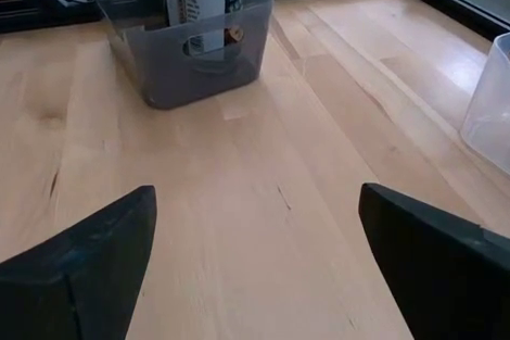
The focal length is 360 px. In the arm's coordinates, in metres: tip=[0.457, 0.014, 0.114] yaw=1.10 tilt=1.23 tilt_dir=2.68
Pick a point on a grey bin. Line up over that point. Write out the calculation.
Grey bin: at (176, 78)
Going straight down, the gripper lands: below the image
Offset right in the image ≈ -0.056 m
Offset up in the image ≈ 0.208 m
Image right, in the arm's axes = (cos(yaw), sin(yaw)) = (cos(1.10), sin(1.10)) = (0.454, 0.891)
Image up, in the arm's axes = (-sin(yaw), cos(yaw)) = (-0.891, 0.454)
Move = offset right × image right + offset up × image up = -0.056 × (0.454, 0.891) + 0.208 × (-0.891, 0.454) = (-0.211, 0.045) m
New position = tip + move = (0.457, 0.014) + (-0.211, 0.045) = (0.246, 0.059) m
Length of the move = √((-0.211)² + 0.045²) = 0.216 m
Lined up before moving (within 0.02 m)? 0.216 ≥ 0.02, so no
